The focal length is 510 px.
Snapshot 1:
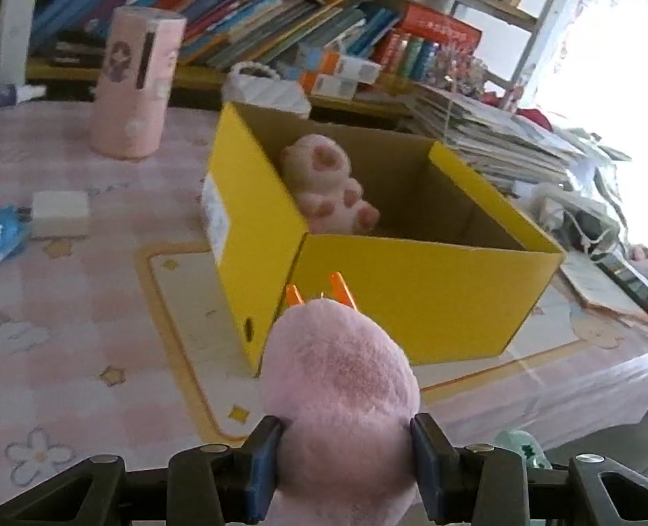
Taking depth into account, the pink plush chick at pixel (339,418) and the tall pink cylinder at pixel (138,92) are 472 millimetres apart.
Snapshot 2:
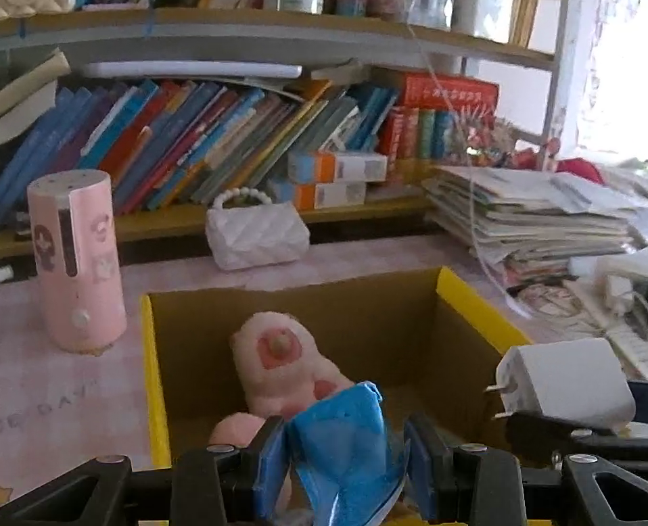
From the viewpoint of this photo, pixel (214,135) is 707 millimetres away.
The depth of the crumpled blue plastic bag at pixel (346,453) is 125 millimetres.
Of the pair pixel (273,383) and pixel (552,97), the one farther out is pixel (552,97).
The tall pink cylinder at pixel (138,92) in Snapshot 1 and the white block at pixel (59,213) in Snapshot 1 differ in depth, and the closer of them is the white block.
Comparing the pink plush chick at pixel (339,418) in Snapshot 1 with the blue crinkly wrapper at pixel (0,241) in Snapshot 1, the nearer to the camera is the pink plush chick.
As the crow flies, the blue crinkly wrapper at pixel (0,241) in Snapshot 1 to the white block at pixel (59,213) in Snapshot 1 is 56 millimetres.
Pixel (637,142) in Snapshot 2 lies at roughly 1403 millimetres from the camera.
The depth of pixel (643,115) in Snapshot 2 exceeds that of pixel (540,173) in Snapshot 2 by 585 millimetres.
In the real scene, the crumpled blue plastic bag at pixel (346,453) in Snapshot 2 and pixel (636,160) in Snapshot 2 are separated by 1689 millimetres, point to point.
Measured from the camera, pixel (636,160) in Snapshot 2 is 1413 millimetres away.
